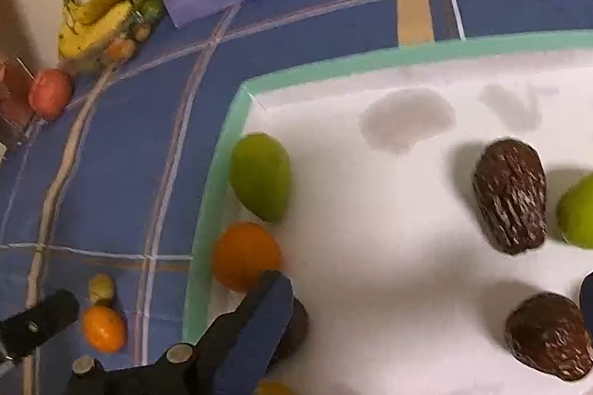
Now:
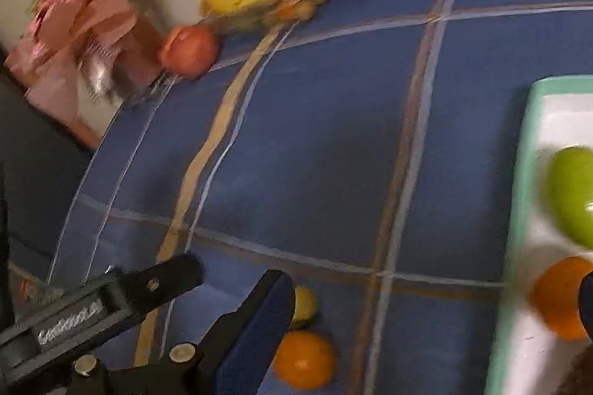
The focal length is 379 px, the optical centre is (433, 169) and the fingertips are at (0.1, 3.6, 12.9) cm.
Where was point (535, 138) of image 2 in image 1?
[236, 135]
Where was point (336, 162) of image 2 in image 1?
[130, 176]
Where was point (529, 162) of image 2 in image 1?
[224, 155]
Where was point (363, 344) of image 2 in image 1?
[139, 314]
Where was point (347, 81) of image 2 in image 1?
[144, 107]
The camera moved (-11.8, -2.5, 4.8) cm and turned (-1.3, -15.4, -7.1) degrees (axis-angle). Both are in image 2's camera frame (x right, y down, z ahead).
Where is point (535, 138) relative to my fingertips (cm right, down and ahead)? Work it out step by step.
Match in image 1: (236, 135)
Lens distortion: too large to triangulate
Estimated depth ≈ 20.7 cm
Right of the camera ≈ 5.8 cm
Down from the camera ≈ -1.7 cm
From the fingertips = (right, down, depth) - fingertips = (5.8, -1.7, 20.7) - (0.1, 3.6, 12.9) = (5.7, -5.3, 7.8) cm
If I closed now, would that point be between the fingertips? no
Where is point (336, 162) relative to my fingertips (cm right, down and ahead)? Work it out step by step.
Match in image 1: (130, 176)
Lens distortion: too large to triangulate
Estimated depth ≈ 27.1 cm
Right of the camera ≈ -7.1 cm
Down from the camera ≈ -0.5 cm
From the fingertips = (right, down, depth) - fingertips = (-7.1, -0.5, 27.1) - (0.1, 3.6, 12.9) = (-7.2, -4.1, 14.2) cm
If I closed now, would that point be between the fingertips? no
